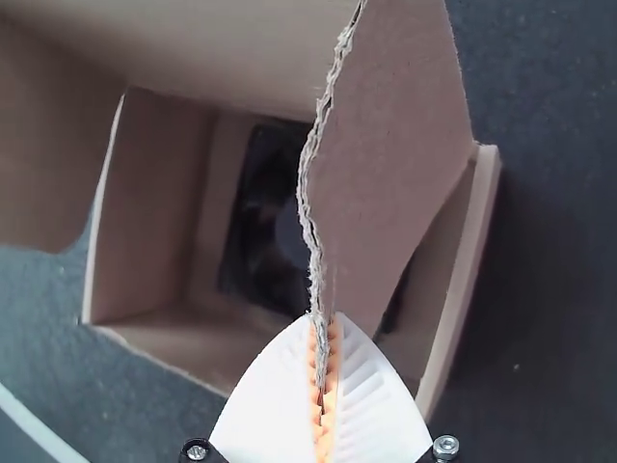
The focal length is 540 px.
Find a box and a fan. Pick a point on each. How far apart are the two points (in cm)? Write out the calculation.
Box: pixel (161, 238), depth ≈ 29.9 cm
Fan: pixel (264, 267), depth ≈ 30.2 cm
Offset across the image ≈ 6.3 cm
Depth offset = 30.2 - 29.9 = 0.3 cm
Total distance = sqrt(offset across the image^2 + depth offset^2) = sqrt(6.3^2 + 0.3^2) = 6.3 cm
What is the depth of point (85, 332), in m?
0.366
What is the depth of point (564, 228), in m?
0.250
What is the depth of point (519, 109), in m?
0.257
